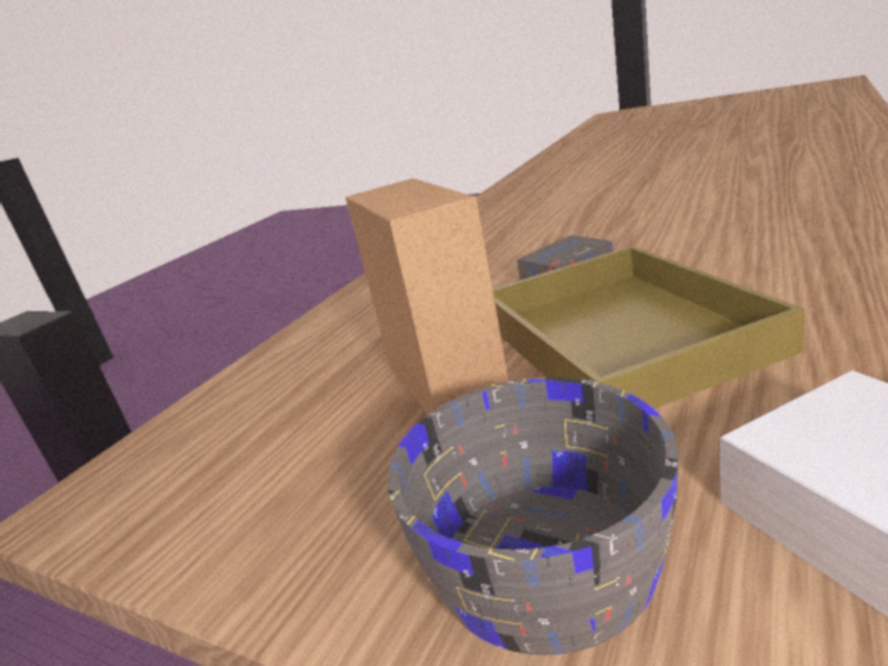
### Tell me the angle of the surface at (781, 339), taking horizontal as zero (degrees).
90

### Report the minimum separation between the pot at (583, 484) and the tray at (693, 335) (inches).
2.1

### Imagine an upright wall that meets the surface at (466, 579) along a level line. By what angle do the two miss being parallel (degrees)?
5

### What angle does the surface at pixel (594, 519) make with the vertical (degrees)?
90

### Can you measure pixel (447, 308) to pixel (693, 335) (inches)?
8.3

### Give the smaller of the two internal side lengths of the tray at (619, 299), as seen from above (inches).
6.1

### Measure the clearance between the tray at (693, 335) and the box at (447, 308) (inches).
1.5

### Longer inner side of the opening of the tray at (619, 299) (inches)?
7.8

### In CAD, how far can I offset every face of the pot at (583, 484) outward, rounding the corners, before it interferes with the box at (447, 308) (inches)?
3.1

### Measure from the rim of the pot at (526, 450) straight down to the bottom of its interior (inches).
2.6

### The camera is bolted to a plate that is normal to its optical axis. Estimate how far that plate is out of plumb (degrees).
24

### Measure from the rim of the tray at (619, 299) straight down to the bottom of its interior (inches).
1.2

